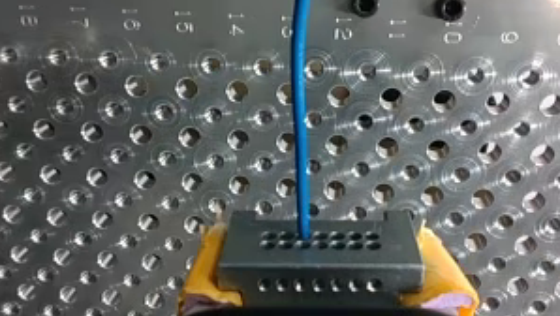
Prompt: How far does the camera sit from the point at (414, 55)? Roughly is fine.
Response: around 21 centimeters

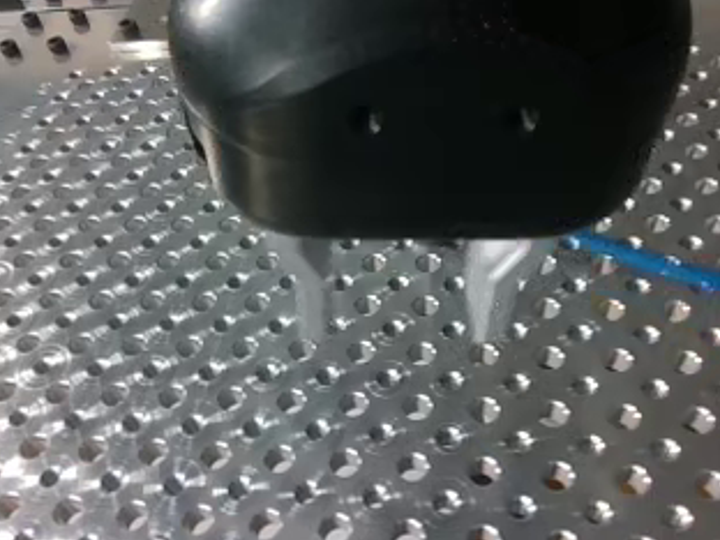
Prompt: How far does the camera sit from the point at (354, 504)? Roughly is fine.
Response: around 20 centimeters

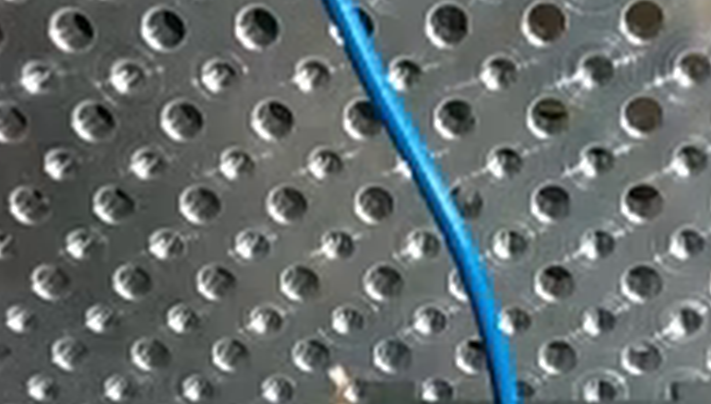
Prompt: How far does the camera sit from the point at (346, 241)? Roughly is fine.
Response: around 27 centimeters

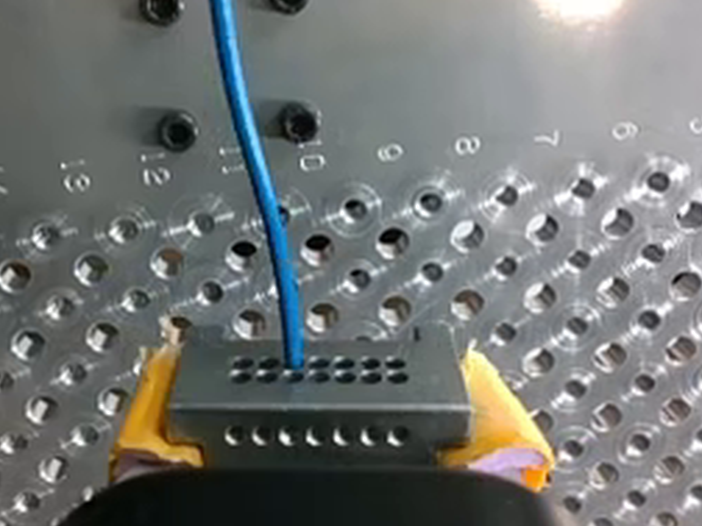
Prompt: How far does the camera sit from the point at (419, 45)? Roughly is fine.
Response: around 21 centimeters

